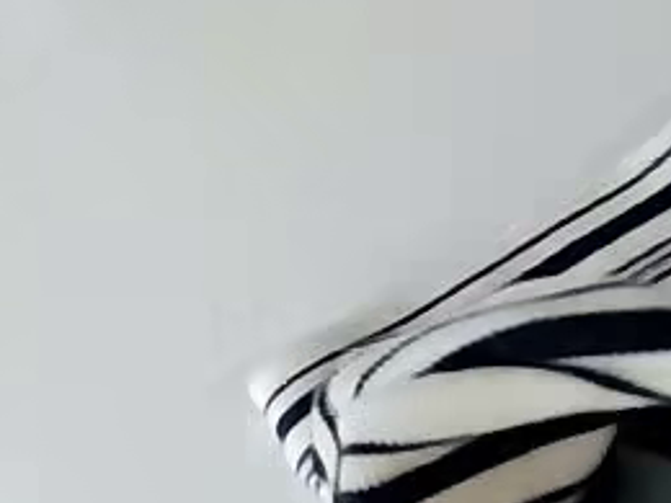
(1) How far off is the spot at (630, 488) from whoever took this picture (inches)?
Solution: About 2.9 in.
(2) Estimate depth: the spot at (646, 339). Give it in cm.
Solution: Depth: 7.5 cm.
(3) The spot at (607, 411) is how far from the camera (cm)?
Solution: 7.3 cm, roughly.
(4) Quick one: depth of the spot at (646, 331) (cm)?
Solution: I'd estimate 7.5 cm.
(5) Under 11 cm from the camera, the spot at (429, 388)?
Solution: yes
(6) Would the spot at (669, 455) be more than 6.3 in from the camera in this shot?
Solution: no
